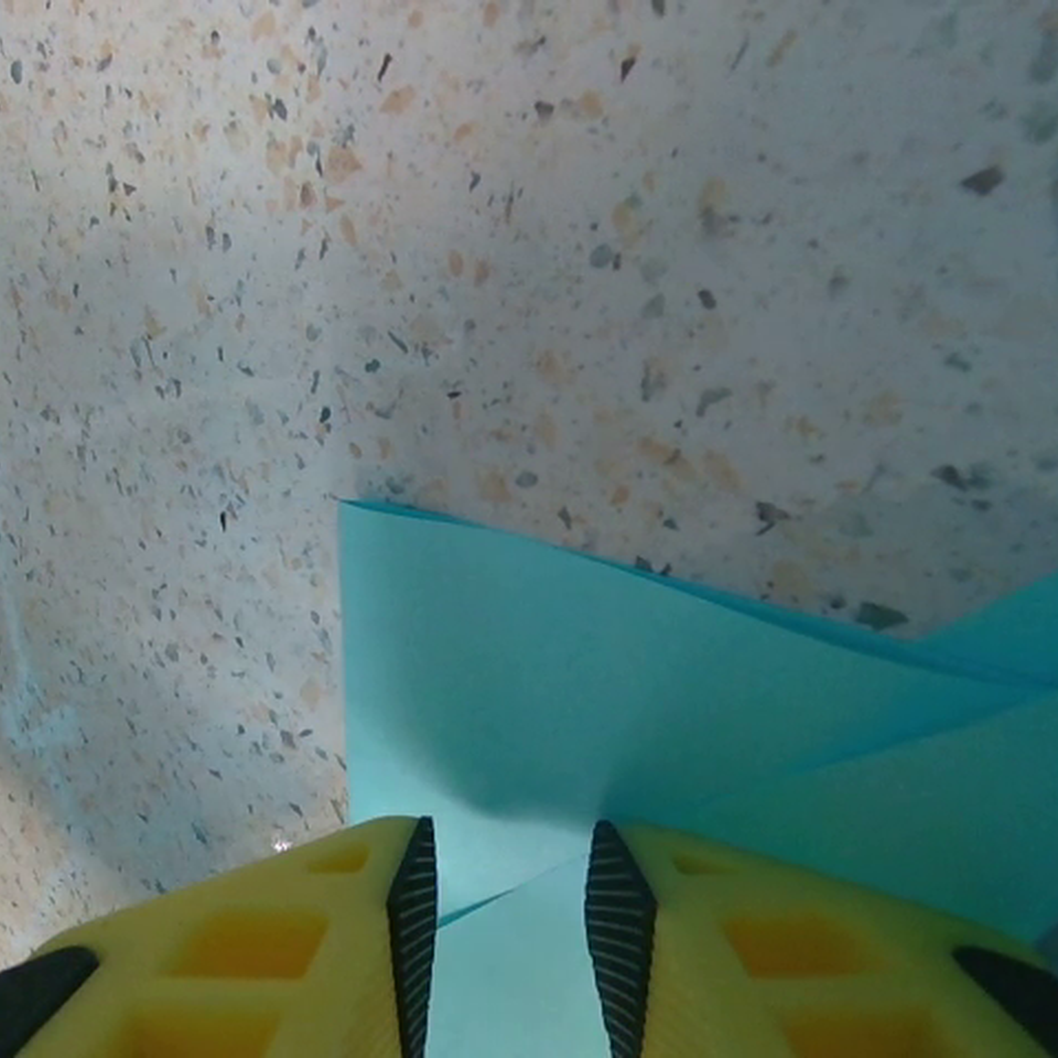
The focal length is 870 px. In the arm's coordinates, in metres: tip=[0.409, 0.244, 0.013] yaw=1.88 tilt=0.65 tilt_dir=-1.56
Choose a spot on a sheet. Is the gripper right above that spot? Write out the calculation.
Sheet: at (682, 708)
Spot straight below the gripper: (547, 835)
Gap right in the image: about 0.016 m
Gap up in the image: about 0.020 m
Image right, in the arm's axes = (cos(yaw), sin(yaw)) = (cos(1.88), sin(1.88)) = (-0.304, 0.953)
Image up, in the arm's axes = (-sin(yaw), cos(yaw)) = (-0.953, -0.304)
Move = gap right * image right + gap up * image up = 0.016 * (-0.304, 0.953) + 0.020 * (-0.953, -0.304) = (-0.024, 0.009) m
Target = tip + move = (0.409, 0.244) + (-0.024, 0.009) = (0.385, 0.253) m
Length of the move = sqrt((-0.024)^2 + 0.009^2) = 0.026 m
Lined up (within 0.02 m)? 0.026 >= 0.02, so no
